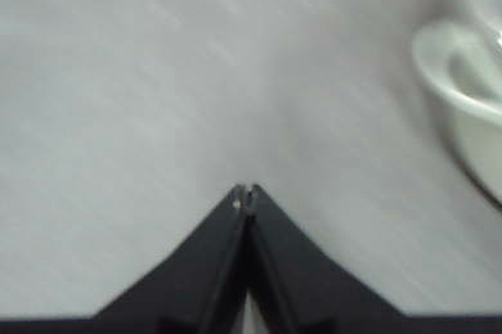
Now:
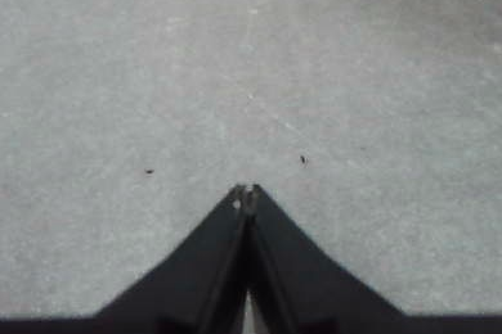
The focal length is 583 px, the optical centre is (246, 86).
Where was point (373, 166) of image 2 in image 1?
hidden
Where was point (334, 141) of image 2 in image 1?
hidden
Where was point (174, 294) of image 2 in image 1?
on the gripper
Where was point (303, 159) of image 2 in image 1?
hidden
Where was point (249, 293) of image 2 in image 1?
on the gripper
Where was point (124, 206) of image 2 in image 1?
out of view
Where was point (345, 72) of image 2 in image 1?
hidden
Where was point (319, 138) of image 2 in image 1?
hidden
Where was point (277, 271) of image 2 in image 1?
on the gripper
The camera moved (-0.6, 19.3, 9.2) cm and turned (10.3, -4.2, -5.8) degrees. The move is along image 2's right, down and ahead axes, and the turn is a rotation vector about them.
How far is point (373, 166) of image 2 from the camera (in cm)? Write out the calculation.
In image 1: hidden, so can't triangulate
Depth by eye ≈ 25.8 cm
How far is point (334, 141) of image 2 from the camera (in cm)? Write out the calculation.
In image 1: hidden, so can't triangulate
Depth by eye ≈ 27.2 cm
